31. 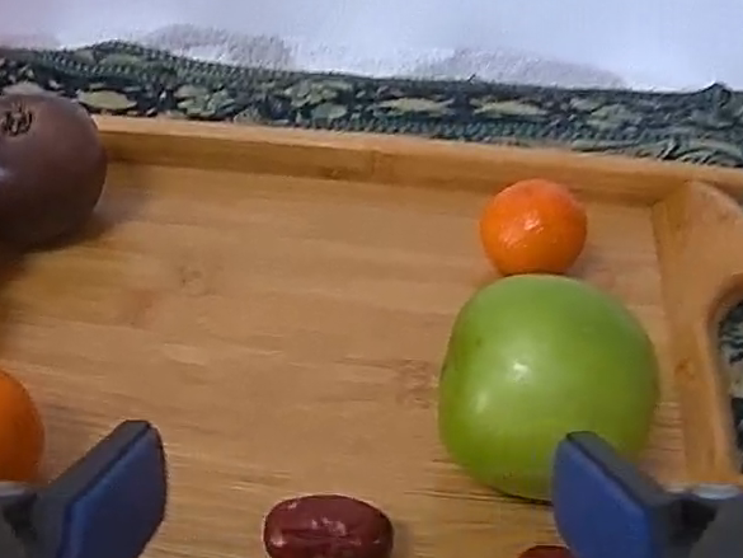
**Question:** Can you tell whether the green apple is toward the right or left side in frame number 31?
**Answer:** right

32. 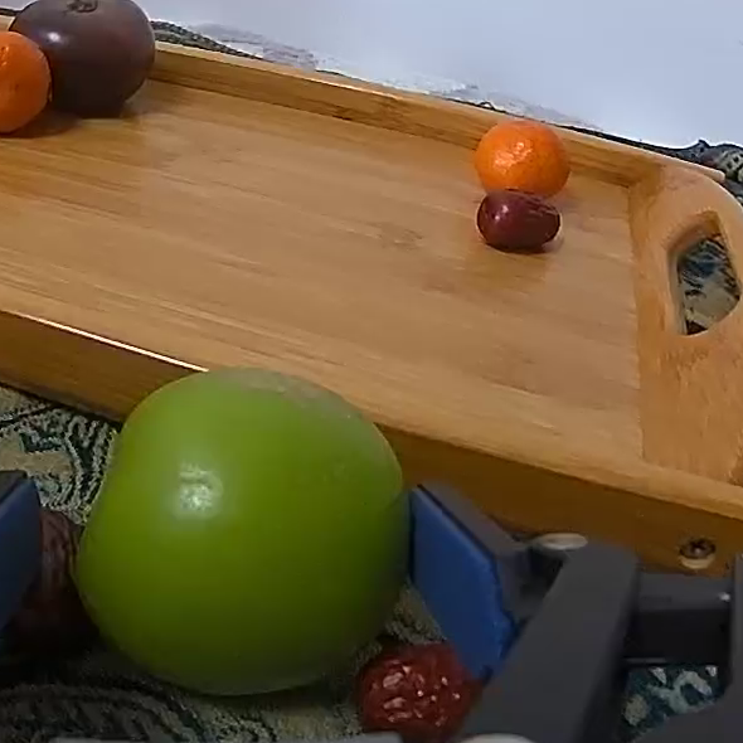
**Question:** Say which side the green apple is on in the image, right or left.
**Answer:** left

